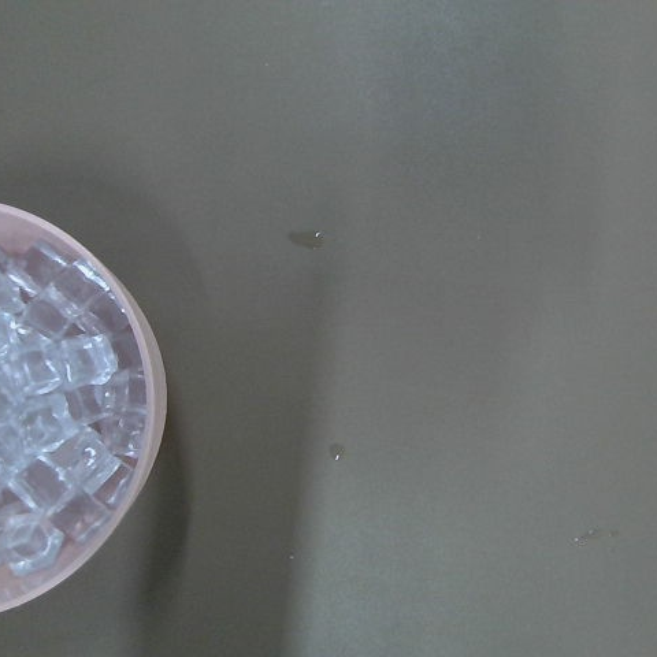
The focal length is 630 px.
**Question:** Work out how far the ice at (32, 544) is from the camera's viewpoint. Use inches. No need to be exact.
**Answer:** I'd say 13 inches.

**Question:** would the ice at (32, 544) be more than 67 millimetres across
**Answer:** no

